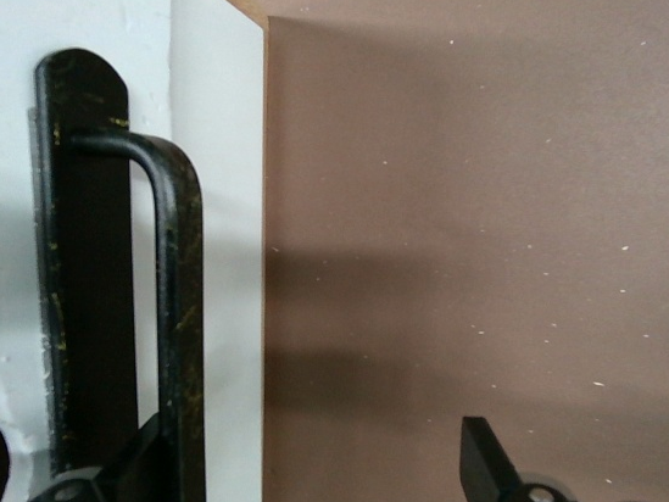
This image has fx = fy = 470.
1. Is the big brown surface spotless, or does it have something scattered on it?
Scattered with pale specks
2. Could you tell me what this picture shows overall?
A worn black handle on a long backing plate is mounted on a white panel at the left. The rest of the view is mostly a plain brown surface with small pale flecks and soft shadows. Dark gripper tips poke in along the bottom edge.
3. Is it the black bar handle at (178, 333) or the surface at (484, 76) that's farther from the camera? Answer in JSON.
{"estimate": "surface at (484, 76)"}
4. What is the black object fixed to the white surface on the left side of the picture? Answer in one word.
Handle
